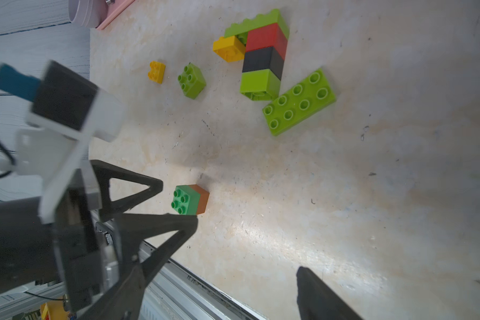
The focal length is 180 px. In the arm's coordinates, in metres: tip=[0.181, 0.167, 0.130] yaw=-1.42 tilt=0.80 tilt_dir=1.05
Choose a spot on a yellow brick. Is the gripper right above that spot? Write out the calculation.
Yellow brick: at (228, 47)
Where the gripper would land: (294, 221)
Gap right in the picture ≈ -0.064 m
Gap up in the picture ≈ 0.181 m
Picture right, in the arm's axes = (cos(yaw), sin(yaw)) = (cos(-1.42), sin(-1.42)) = (0.150, -0.989)
Picture up, in the arm's axes = (-sin(yaw), cos(yaw)) = (0.989, 0.150)
Move = gap right × picture right + gap up × picture up = -0.064 × (0.150, -0.989) + 0.181 × (0.989, 0.150) = (0.169, 0.090) m
Goal = tip + move = (0.181, 0.167) + (0.169, 0.090) = (0.350, 0.257) m
Length of the move = √(0.169² + 0.090²) = 0.191 m
Lined up (within 0.02 m)? 0.191 ≥ 0.02, so no
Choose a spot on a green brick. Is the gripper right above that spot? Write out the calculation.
Green brick: at (312, 95)
Where the gripper would land: (294, 221)
Gap right in the picture ≈ 0.020 m
Gap up in the picture ≈ 0.116 m
Picture right, in the arm's axes = (cos(yaw), sin(yaw)) = (cos(-1.42), sin(-1.42)) = (0.150, -0.989)
Picture up, in the arm's axes = (-sin(yaw), cos(yaw)) = (0.989, 0.150)
Move = gap right × picture right + gap up × picture up = 0.020 × (0.150, -0.989) + 0.116 × (0.989, 0.150) = (0.118, -0.002) m
Goal = tip + move = (0.181, 0.167) + (0.118, -0.002) = (0.299, 0.165) m
Length of the move = √(0.118² + (-0.002)²) = 0.118 m
Lined up (within 0.02 m)? 0.118 ≥ 0.02, so no
